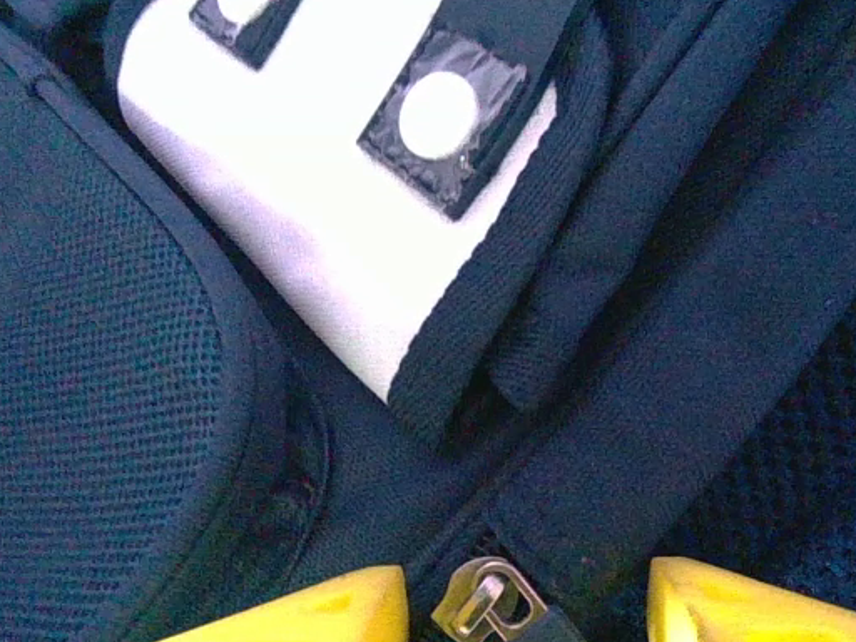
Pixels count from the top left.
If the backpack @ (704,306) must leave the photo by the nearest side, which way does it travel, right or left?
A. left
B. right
B
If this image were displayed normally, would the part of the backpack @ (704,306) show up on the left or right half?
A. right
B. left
A
